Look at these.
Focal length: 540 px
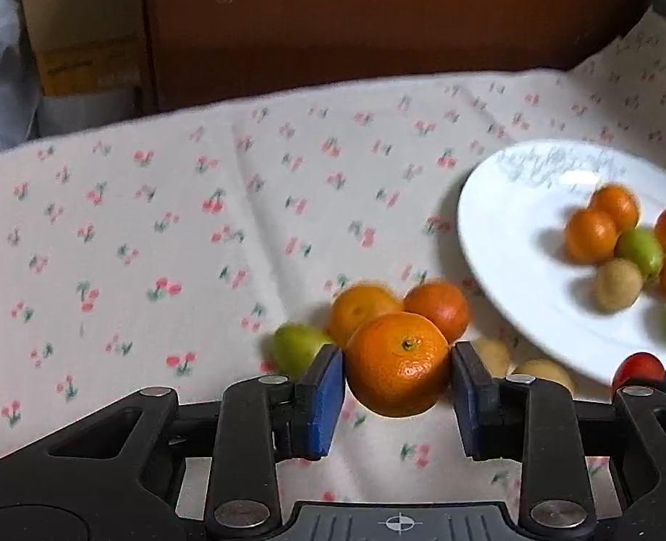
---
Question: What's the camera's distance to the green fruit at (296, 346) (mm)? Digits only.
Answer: 228

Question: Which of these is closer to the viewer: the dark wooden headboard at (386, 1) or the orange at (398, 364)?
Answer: orange

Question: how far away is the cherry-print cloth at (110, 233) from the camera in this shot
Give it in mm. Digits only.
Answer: 291

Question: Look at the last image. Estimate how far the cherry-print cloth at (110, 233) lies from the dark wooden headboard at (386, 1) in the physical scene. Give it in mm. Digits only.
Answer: 276

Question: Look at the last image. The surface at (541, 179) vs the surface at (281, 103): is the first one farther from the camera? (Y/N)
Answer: N

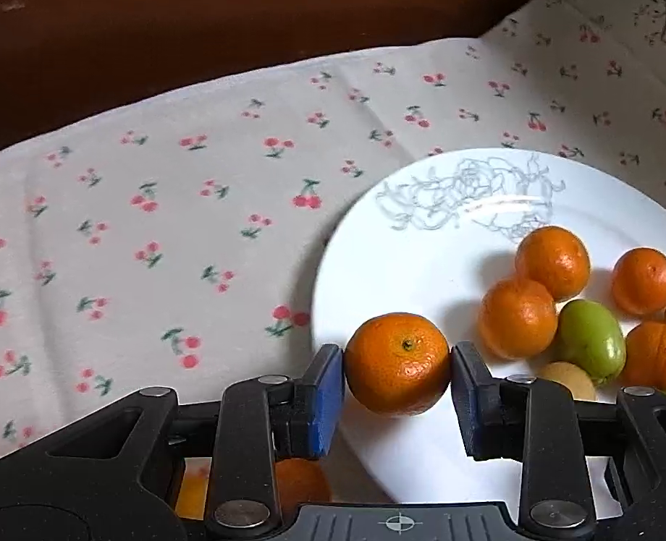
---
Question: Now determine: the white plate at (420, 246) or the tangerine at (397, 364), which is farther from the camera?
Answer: white plate

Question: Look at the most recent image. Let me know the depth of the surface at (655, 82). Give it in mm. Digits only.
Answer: 279

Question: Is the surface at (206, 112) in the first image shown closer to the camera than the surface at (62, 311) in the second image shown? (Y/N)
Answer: N

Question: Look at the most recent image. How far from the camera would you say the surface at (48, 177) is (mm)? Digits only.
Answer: 251

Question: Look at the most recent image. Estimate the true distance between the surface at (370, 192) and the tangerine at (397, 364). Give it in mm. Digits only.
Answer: 115

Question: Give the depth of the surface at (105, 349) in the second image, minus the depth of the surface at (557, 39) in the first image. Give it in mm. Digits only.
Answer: -234

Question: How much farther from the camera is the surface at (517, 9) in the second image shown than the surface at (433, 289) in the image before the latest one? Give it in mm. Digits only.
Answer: 89

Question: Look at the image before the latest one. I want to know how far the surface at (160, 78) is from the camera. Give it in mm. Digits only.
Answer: 412

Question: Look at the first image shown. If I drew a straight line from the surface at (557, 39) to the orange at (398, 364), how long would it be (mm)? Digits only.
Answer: 423

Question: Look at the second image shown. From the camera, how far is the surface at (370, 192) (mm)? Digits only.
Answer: 239

